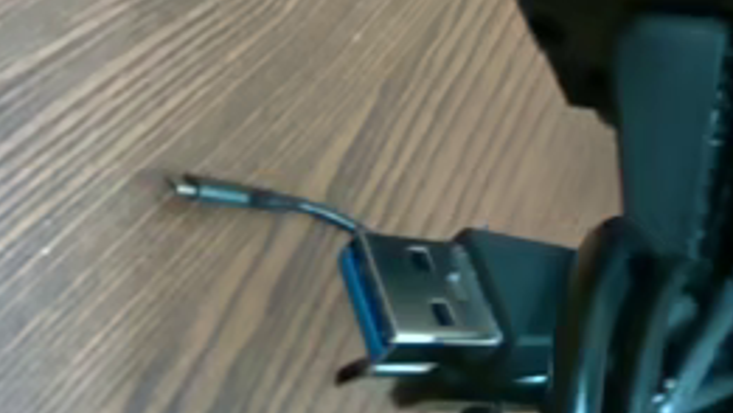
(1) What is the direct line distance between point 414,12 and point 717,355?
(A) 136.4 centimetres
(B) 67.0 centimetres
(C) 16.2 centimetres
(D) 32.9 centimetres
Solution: D
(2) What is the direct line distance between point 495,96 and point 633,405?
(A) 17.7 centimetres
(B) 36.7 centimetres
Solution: B
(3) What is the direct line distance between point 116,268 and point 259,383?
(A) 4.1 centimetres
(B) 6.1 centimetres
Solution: B
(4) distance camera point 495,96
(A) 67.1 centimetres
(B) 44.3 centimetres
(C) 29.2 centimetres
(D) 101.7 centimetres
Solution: B
